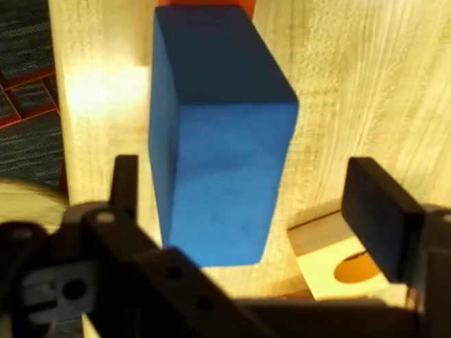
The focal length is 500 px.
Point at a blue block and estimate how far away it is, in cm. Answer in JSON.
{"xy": [225, 104], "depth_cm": 14.3}
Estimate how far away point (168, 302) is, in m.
0.084
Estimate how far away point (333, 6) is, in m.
0.254
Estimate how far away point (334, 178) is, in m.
0.327
